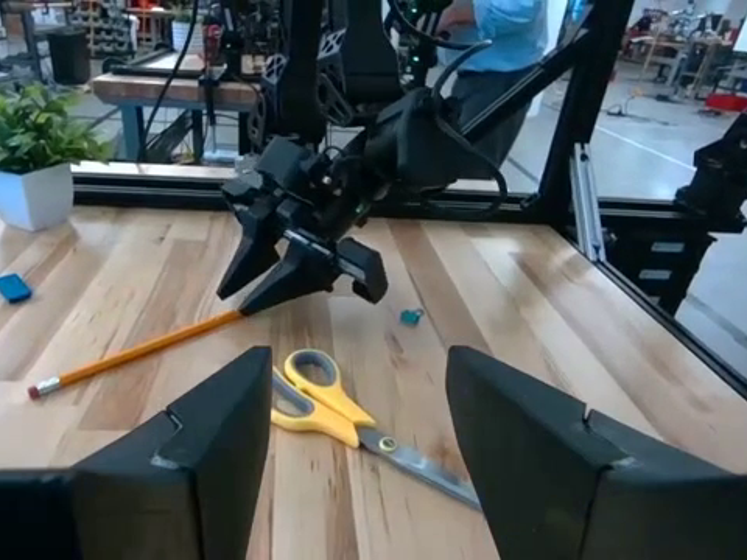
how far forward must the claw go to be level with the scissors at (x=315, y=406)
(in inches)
about 7.5 inches
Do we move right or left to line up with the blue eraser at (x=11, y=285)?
left
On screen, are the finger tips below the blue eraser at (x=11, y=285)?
yes
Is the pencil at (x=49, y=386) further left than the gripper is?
yes
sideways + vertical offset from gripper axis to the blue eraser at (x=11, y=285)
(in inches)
11.3 inches to the left, then 3.8 inches down
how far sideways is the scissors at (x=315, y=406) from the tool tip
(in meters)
0.017 meters to the left
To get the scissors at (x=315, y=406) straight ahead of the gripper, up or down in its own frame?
down
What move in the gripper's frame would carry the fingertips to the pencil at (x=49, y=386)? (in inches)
7.7 inches to the left, then 4.9 inches down, then 7.8 inches forward
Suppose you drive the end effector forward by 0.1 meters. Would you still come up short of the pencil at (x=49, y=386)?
yes
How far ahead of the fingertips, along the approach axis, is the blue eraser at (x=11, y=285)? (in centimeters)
about 31.7 centimeters
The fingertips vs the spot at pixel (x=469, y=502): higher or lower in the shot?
higher
